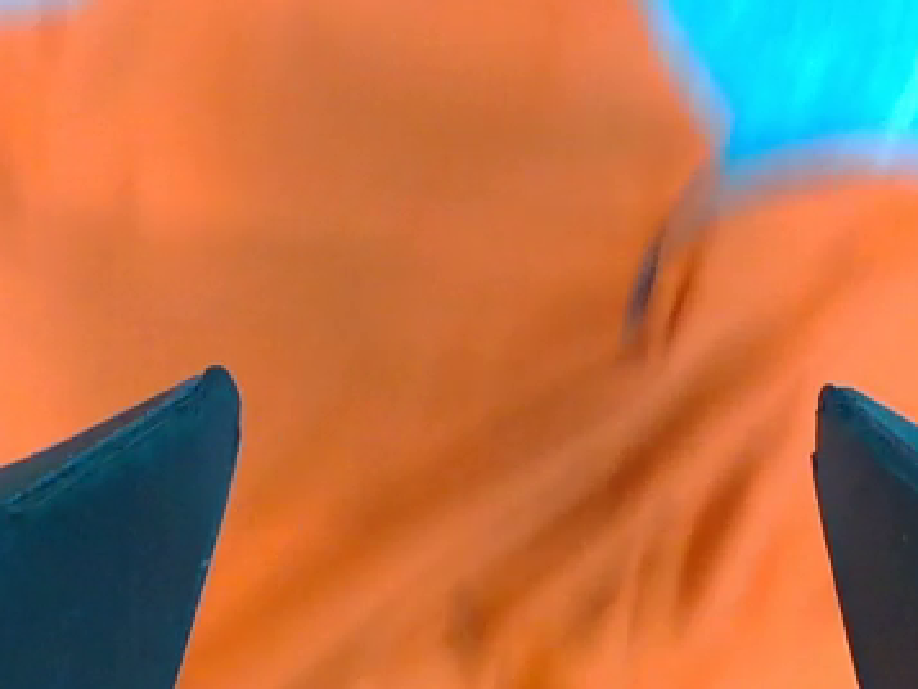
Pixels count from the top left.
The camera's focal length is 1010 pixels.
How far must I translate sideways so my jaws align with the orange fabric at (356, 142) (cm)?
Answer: 5.0 centimetres to the left.
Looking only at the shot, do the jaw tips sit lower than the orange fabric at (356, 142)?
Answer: Yes.
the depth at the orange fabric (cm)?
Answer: 26.4 centimetres.
